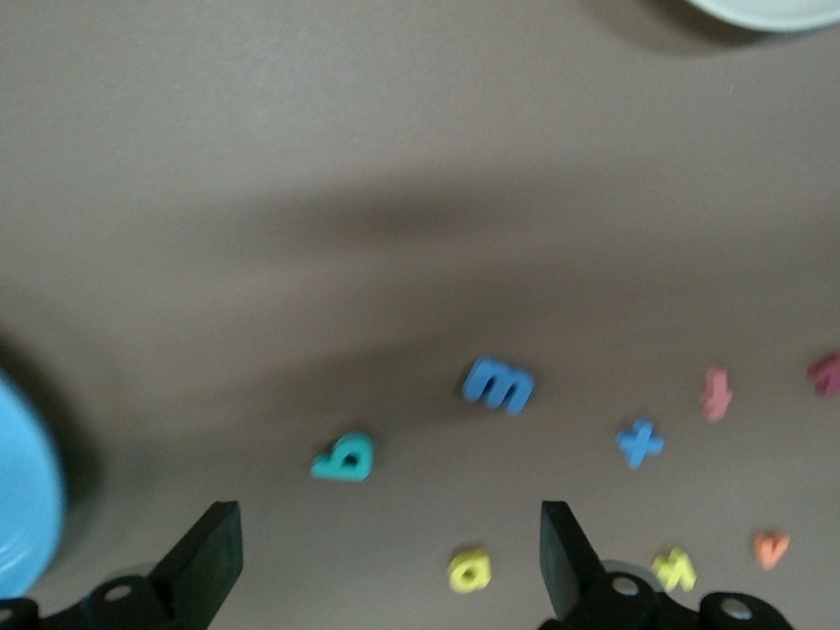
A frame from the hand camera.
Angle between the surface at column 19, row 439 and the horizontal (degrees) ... 13
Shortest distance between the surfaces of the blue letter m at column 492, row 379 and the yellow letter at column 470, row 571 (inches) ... 4
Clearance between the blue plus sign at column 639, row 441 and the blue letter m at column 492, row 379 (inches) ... 3
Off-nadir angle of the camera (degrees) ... 20
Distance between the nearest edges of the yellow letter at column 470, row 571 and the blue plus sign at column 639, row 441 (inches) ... 4
